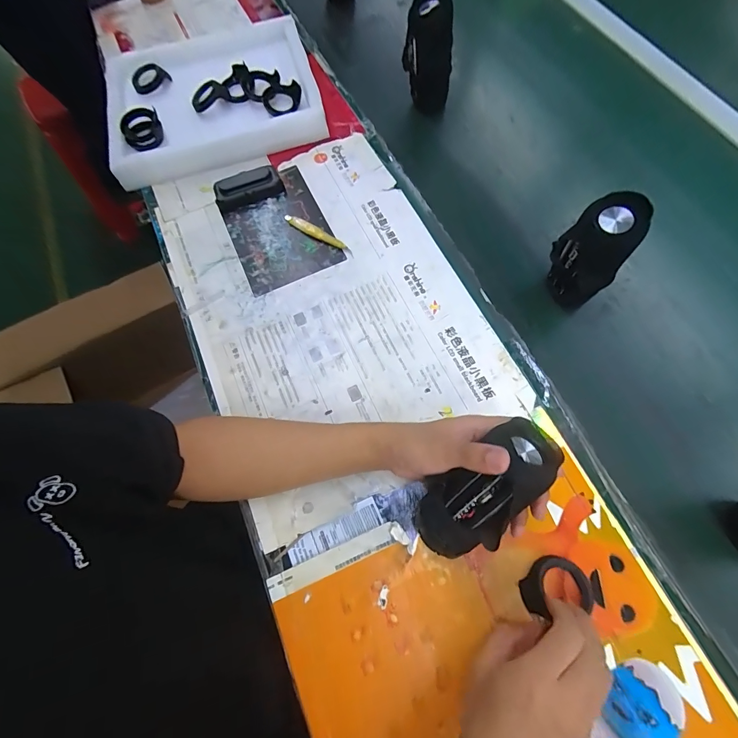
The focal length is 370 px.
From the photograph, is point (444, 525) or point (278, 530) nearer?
point (444, 525)

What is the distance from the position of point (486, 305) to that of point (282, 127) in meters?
0.457

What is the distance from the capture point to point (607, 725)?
1.144ft

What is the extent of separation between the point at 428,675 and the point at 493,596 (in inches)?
3.90

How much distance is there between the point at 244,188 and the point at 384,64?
48.9 cm

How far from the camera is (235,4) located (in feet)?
2.549

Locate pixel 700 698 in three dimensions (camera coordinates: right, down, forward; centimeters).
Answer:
(31.0, 30.9, 35.0)

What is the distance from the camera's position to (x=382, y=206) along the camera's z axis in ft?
1.907

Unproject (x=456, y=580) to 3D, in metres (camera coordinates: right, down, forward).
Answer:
(0.092, 0.223, 0.393)

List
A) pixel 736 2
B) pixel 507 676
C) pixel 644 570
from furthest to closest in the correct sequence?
pixel 736 2
pixel 644 570
pixel 507 676

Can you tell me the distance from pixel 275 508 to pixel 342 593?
11.8 centimetres

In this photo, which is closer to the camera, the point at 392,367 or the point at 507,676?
the point at 507,676

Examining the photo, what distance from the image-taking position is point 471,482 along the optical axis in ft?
1.083

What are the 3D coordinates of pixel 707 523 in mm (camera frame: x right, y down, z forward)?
(384, 174, 423)

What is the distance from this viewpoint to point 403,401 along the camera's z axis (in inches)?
18.51

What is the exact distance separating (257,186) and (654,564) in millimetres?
715

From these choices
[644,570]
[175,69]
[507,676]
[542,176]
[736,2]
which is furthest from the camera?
[736,2]

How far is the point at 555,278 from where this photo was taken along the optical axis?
50.0 cm

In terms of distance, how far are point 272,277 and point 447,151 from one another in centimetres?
38.5

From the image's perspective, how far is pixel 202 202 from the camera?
60.8 centimetres

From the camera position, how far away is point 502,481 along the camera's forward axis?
1.022 feet

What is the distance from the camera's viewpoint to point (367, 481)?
0.434 metres

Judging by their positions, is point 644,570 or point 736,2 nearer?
point 644,570
